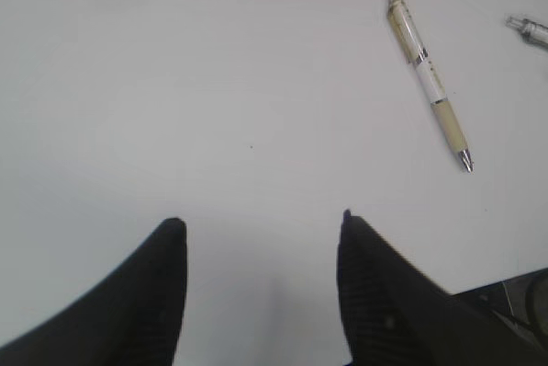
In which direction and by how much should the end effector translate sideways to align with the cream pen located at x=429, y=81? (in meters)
right by 0.124
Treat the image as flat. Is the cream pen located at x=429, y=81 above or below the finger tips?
above
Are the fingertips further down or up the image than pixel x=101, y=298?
up
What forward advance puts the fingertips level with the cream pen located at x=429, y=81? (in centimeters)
22.2
